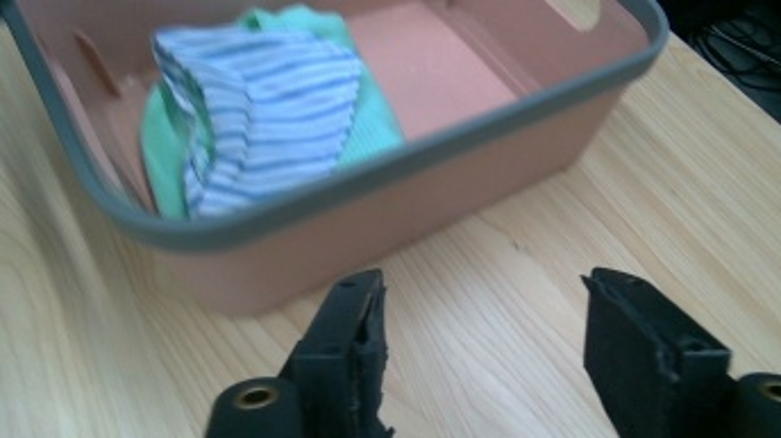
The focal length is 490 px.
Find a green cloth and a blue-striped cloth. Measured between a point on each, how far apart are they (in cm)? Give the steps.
Green cloth: at (375, 137), depth ≈ 25.1 cm
Blue-striped cloth: at (262, 85), depth ≈ 26.2 cm
Difference across the image ≈ 7.0 cm
Depth difference = 26.2 − 25.1 = 1.1 cm
Distance = √(difference across the image² + depth difference²) = √(7.0² + 1.1²) = 7.1 cm
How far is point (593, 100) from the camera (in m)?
0.241
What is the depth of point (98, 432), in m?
0.199
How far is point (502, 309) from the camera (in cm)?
25.4
